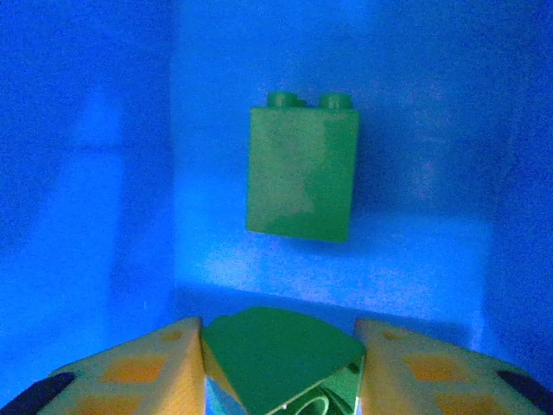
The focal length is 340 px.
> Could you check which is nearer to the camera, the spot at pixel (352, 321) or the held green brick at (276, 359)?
the held green brick at (276, 359)
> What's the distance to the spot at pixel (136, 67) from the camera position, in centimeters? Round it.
12 cm
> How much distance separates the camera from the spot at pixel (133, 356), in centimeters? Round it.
7 cm
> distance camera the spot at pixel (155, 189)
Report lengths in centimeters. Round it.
13 cm
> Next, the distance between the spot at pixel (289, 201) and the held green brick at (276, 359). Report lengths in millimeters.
43 mm
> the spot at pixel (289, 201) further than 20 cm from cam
no
